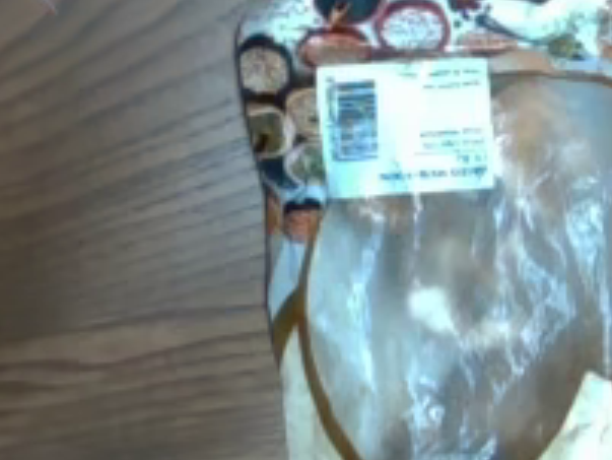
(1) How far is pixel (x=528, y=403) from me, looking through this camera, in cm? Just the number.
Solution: 29.4
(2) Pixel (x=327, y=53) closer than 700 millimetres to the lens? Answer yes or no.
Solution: Yes
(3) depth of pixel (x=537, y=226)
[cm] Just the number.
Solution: 29.0
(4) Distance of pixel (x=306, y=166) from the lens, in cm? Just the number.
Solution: 30.1
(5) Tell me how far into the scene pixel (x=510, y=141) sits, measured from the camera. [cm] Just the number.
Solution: 28.7
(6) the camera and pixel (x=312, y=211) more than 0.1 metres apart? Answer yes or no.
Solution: Yes
